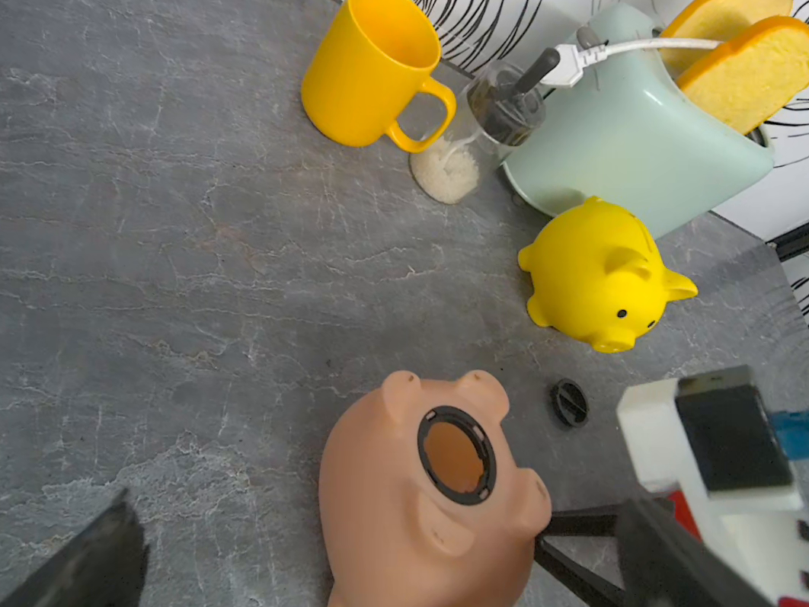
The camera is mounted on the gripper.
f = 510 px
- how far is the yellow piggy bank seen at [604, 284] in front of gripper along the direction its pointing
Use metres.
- 0.273 metres forward.
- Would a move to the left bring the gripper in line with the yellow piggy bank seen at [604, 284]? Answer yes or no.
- no
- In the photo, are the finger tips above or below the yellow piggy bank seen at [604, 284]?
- Below.
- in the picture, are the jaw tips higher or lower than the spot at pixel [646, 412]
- Lower.
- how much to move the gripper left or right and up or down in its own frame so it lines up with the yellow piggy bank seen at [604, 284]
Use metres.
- 0.175 metres right / 0.126 metres down.
